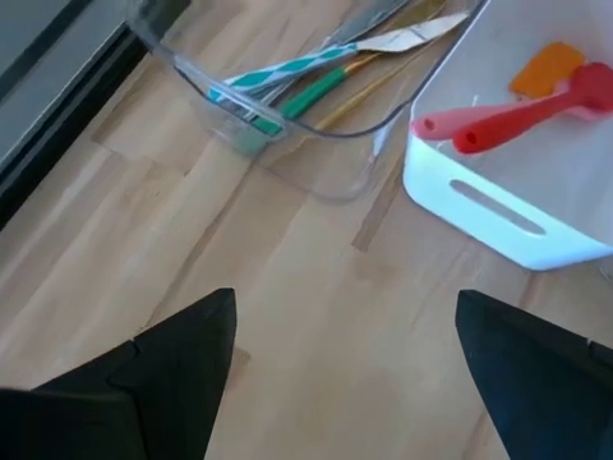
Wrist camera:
Input: What is the distance between the camera and the point at column 120, row 364 (cm)? Tell me briefly.
Output: About 6.6 cm from the camera.
Input: Report the depth value at the point at column 399, row 196. In cm, please. Answer in a sentence.
Output: I'd say 29.1 cm.
Input: Please compare the point at column 529, row 46 and the point at column 511, row 417 and say which is nearer to the camera. Tell me briefly.
Output: The point at column 511, row 417, it seems.
Input: Please identify which of the point at column 516, row 150 and the point at column 433, row 173 is nearest the camera. Tell me briefly.
Output: Closer: the point at column 433, row 173
Input: How far away does the point at column 383, row 83 sit from the point where this was shot (cm)? Answer in a sentence.
Output: It's roughly 32.0 cm from the lens.
Input: Measure the point at column 383, row 83 to the point at column 511, row 417, straight line. In cm, please. Tell me briefly.
Output: 28.2 cm
